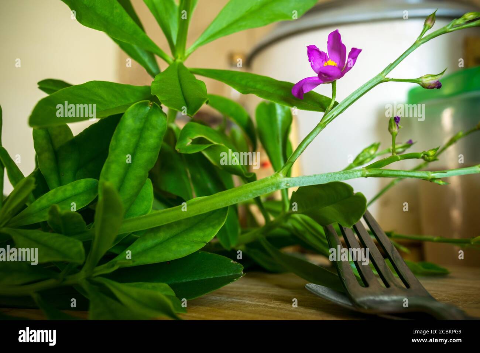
<question>How much is the width of the metal fork at <393, 285>?
[A] 0.4 inches
[B] 0.9 inches</question>
<answer>[B] 0.9 inches</answer>
<question>Ignore everything else; how wide is the fork tine at <393, 254>, in inches?</question>
<answer>0.2 inches</answer>
<question>Give me the depth of the purple flower at <326, 64>.
[A] 2.6 inches
[B] 7.7 inches
[C] 4.5 inches
[D] 13.1 inches</question>
<answer>[B] 7.7 inches</answer>
<question>What's the overall length of the flower petal at <336, 49>?
[A] 1.1 inches
[B] 0.5 inches</question>
<answer>[B] 0.5 inches</answer>
